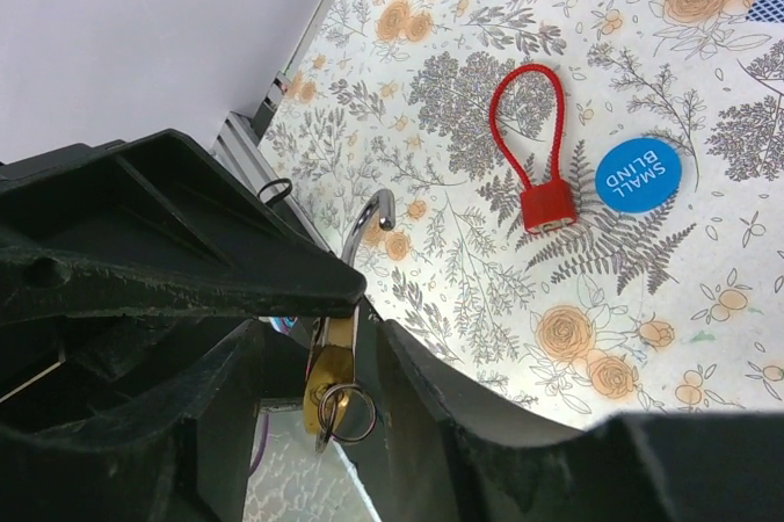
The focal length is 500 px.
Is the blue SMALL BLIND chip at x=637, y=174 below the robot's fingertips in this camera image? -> no
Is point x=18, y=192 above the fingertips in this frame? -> yes
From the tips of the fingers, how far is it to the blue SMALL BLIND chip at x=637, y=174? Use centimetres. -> roughly 28.5 cm
